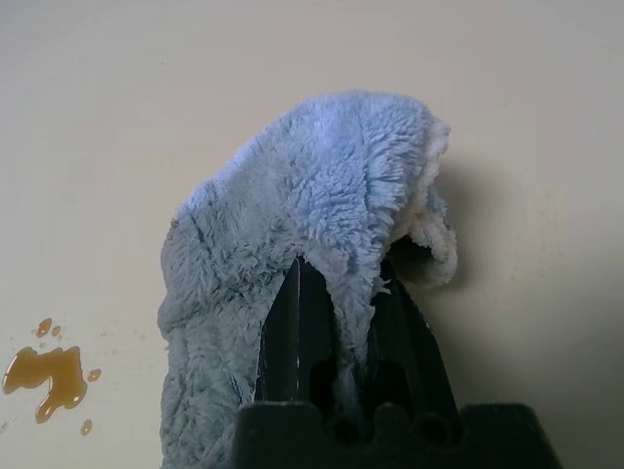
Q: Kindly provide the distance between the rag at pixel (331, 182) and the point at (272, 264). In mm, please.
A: 29
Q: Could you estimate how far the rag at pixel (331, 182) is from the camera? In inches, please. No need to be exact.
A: 4
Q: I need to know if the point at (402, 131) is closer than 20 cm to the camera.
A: Yep
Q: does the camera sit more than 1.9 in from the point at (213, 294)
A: Yep
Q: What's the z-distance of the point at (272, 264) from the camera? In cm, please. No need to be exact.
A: 11
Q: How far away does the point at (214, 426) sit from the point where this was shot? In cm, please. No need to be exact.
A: 11
